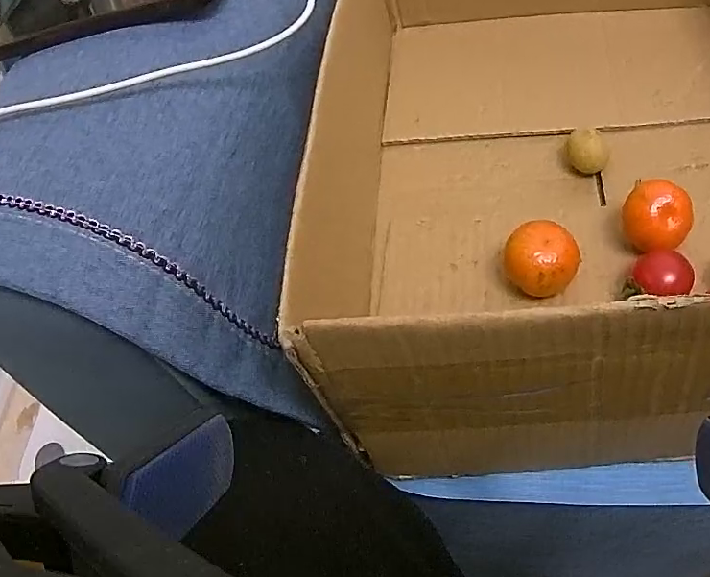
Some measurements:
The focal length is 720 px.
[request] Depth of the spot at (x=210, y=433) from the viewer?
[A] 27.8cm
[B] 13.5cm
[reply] [B] 13.5cm
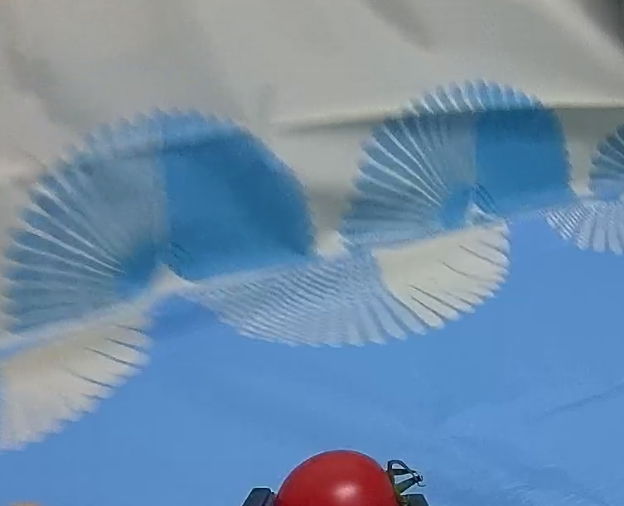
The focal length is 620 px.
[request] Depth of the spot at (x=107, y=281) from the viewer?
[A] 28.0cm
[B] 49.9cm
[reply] [B] 49.9cm
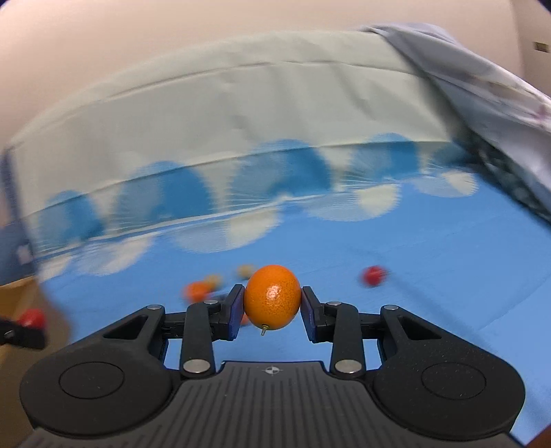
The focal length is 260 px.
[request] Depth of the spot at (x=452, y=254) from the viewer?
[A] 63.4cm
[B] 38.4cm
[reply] [B] 38.4cm
